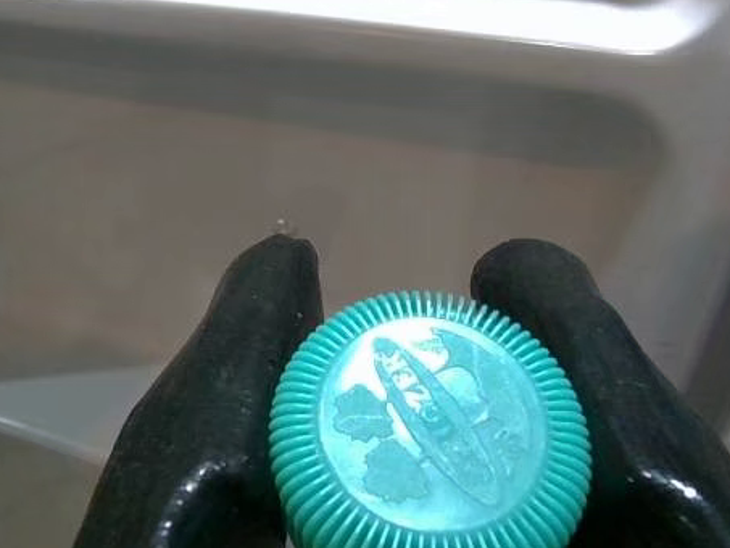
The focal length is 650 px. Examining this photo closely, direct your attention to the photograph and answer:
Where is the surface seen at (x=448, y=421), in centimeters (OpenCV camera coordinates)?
(0.8, 1.4, 6.5)

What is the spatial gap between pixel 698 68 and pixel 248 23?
0.11 metres

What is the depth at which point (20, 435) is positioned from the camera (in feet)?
1.04

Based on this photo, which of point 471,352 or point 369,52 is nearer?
point 471,352

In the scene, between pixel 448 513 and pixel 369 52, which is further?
pixel 369 52

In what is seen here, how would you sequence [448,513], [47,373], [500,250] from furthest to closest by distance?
[47,373]
[500,250]
[448,513]

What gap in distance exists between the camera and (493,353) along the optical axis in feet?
0.23

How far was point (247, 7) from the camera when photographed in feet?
0.54

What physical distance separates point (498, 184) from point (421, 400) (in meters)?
0.15

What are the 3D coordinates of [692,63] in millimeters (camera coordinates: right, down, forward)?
(72, -46, 143)

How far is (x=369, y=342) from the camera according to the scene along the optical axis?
0.07m

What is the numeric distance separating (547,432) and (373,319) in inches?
0.82

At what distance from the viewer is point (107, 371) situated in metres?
0.34

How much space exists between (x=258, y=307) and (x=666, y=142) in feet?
0.40

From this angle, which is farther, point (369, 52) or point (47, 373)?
point (47, 373)

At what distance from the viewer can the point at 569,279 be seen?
8.2cm

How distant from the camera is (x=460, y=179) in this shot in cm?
20.9

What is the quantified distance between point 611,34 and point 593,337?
0.323ft

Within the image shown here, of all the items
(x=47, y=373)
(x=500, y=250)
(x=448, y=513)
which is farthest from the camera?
(x=47, y=373)

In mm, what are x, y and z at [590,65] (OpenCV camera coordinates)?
(51, -47, 146)

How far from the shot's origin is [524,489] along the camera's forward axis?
0.205 feet

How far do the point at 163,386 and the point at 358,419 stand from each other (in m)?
0.02

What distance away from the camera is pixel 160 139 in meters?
0.24
